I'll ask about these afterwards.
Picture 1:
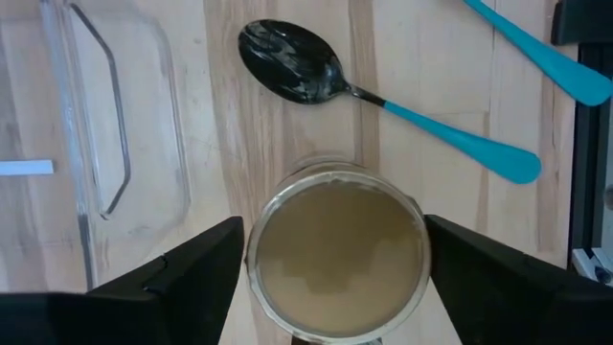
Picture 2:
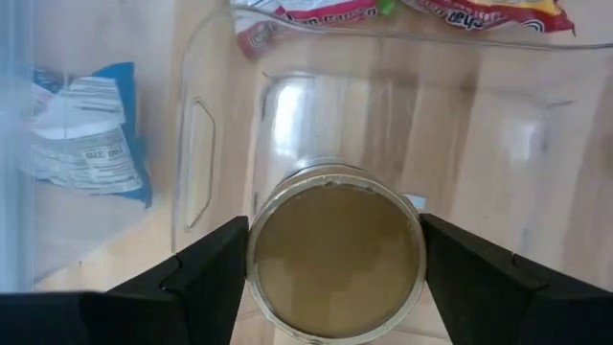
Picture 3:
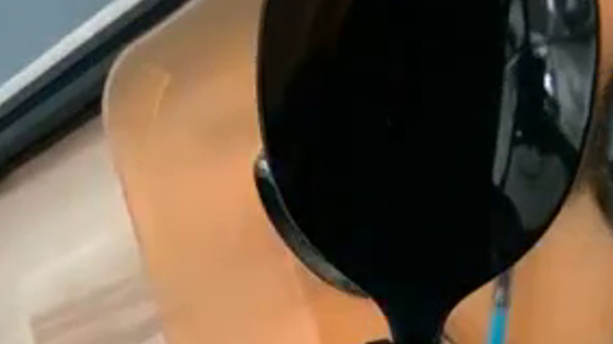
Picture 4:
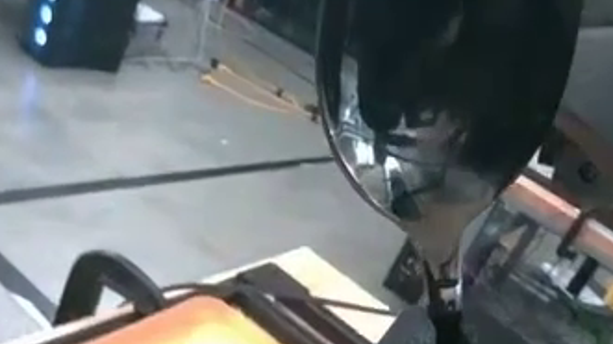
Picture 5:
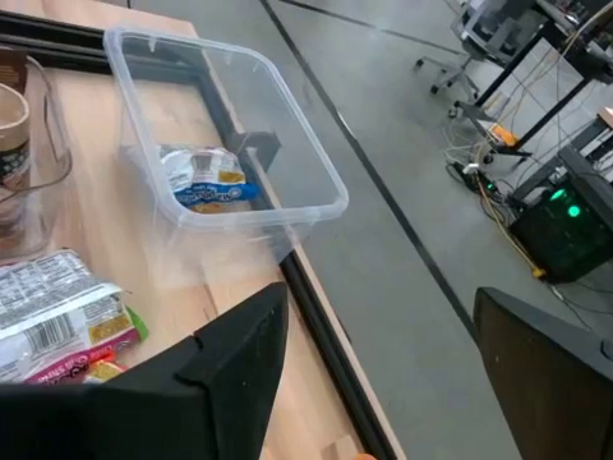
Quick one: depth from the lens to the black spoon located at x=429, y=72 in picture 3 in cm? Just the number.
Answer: 9.0
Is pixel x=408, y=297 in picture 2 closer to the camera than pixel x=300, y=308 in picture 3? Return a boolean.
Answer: True
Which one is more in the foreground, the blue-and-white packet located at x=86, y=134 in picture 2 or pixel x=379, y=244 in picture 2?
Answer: pixel x=379, y=244 in picture 2
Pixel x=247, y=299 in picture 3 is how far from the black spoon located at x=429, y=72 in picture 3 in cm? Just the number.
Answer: 19.3
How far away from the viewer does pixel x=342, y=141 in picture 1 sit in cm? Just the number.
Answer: 20.3
